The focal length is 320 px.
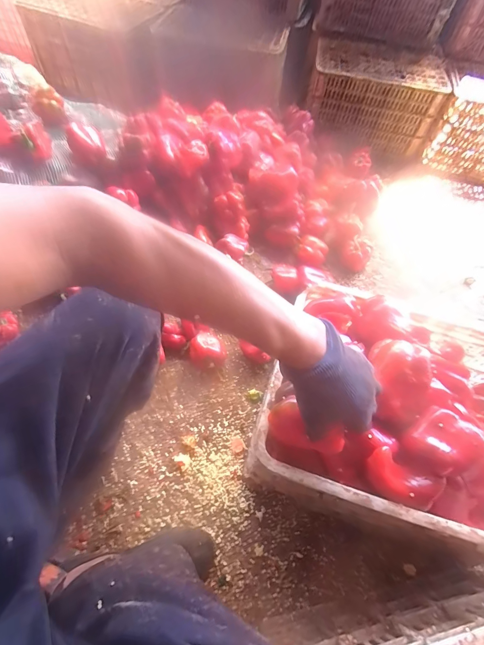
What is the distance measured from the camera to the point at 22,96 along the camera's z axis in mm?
1361

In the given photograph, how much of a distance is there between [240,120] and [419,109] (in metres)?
0.694

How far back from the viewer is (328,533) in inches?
23.76

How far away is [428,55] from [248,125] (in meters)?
0.928

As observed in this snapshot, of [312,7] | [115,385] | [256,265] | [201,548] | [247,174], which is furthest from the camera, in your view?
[312,7]

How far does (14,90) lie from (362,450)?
1909 mm

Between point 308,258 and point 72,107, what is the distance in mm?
1121

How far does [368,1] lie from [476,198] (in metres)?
0.915

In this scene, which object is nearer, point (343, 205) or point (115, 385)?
point (115, 385)

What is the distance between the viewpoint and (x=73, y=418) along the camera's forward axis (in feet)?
1.256

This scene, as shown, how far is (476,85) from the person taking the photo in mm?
1202

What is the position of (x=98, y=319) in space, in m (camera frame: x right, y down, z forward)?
(-0.172, -0.003, 0.385)

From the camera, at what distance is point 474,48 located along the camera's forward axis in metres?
1.328

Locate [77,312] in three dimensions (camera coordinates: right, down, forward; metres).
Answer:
(-0.201, -0.012, 0.393)

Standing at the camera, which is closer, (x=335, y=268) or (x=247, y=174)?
(x=335, y=268)

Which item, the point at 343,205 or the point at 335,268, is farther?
the point at 343,205

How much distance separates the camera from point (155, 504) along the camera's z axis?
631 mm

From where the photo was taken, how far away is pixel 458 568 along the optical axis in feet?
1.678

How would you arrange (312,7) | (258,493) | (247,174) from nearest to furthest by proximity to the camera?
(258,493) → (247,174) → (312,7)

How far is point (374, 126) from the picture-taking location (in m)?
1.342

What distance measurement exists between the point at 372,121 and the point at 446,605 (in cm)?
153.5

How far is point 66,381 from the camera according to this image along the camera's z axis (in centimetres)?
37.5

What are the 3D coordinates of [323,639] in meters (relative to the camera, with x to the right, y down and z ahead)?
(0.136, 0.527, 0.521)
